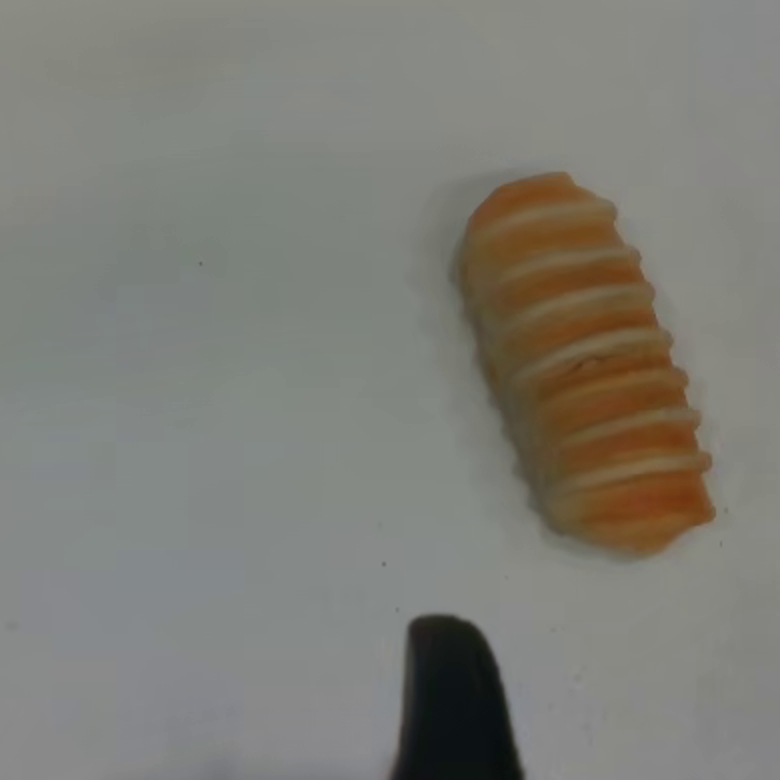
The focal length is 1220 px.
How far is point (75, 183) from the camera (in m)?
0.488
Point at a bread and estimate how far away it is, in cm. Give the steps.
Location: (575, 345)
Edge pixels: (512, 184), (653, 550)
Apparent span = √((653 - 512)² + (550 - 184)²) = 392 px
Actual span ≈ 13.6 cm
Depth = focal length × actual span / apparent span = 1220 × 13.6 / 392 = 42.3 cm
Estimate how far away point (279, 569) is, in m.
0.431
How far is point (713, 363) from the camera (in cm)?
45.2
